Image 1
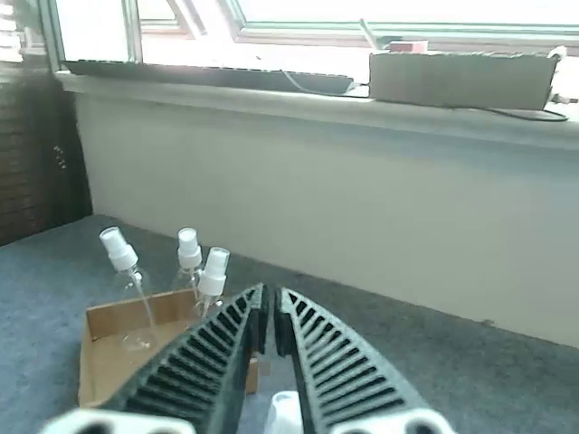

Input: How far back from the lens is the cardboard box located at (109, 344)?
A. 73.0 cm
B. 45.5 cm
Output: B
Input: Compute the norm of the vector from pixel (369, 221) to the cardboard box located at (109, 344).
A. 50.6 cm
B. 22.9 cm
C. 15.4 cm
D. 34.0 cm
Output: D
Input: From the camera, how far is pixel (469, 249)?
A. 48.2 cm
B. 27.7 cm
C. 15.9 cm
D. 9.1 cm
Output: A
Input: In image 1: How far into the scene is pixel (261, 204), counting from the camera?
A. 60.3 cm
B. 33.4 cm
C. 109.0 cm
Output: A
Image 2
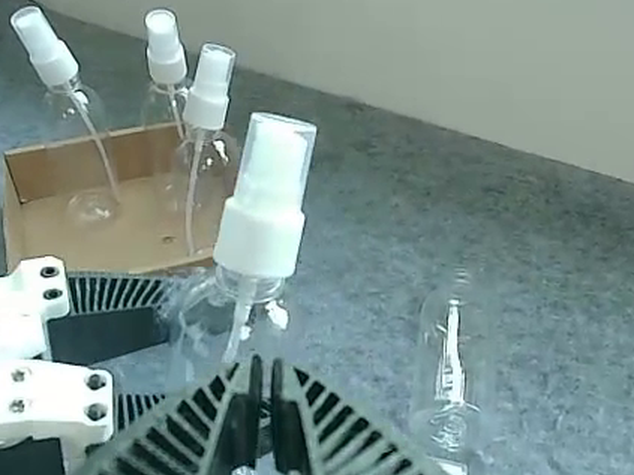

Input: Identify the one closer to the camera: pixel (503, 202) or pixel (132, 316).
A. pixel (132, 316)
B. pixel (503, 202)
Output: A
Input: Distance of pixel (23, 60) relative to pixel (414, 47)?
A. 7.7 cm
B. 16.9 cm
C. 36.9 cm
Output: C
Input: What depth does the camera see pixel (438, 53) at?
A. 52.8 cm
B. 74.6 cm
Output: A
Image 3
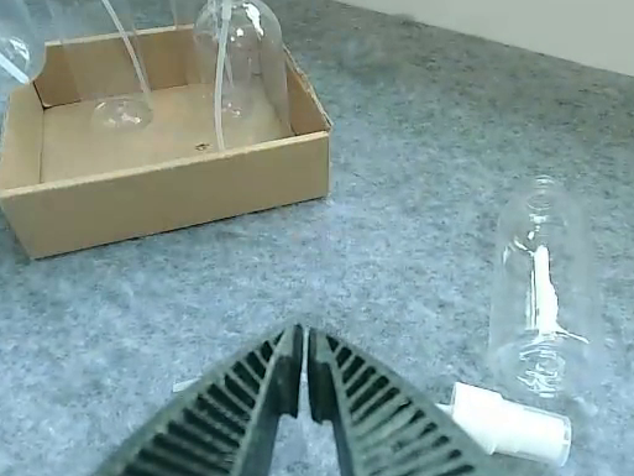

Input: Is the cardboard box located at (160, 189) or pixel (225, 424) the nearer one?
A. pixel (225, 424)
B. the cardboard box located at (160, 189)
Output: A
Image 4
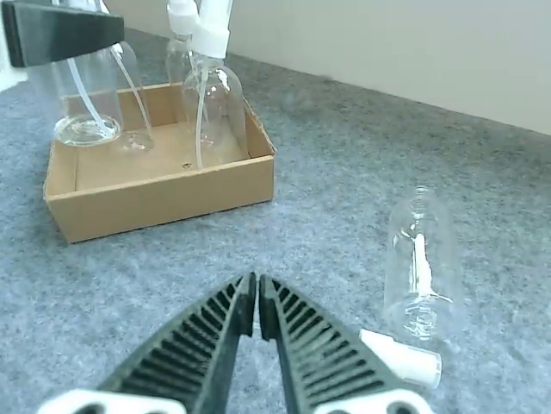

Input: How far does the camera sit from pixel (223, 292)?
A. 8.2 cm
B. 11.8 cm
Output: B
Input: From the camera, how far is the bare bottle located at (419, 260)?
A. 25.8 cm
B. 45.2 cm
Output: A
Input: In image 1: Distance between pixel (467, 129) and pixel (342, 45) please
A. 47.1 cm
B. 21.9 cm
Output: A
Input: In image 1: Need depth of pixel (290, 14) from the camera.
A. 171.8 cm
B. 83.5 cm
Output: B
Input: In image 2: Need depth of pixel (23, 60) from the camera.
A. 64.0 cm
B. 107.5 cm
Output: A
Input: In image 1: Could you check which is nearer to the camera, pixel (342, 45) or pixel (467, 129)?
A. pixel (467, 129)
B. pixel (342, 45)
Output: A
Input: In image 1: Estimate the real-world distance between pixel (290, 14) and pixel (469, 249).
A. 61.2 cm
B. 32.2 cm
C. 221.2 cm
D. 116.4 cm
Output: A
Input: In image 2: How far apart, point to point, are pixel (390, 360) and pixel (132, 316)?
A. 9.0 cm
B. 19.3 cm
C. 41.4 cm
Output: B
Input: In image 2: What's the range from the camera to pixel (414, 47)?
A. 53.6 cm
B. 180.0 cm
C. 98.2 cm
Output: A
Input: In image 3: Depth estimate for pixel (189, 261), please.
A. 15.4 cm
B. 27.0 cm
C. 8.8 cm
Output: B
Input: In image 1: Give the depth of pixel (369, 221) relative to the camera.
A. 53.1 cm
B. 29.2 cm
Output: A
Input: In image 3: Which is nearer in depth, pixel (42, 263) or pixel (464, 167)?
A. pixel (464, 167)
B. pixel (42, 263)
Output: B
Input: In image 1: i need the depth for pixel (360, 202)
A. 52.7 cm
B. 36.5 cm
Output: A
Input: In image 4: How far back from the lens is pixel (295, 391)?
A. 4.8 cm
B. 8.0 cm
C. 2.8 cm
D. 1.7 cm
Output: B
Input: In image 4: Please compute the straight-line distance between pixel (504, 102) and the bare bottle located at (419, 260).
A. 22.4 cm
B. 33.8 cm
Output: A
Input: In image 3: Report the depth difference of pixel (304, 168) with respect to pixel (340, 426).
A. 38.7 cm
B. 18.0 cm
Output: B
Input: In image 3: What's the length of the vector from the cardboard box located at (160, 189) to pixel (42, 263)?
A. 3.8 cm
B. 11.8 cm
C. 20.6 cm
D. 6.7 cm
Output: D
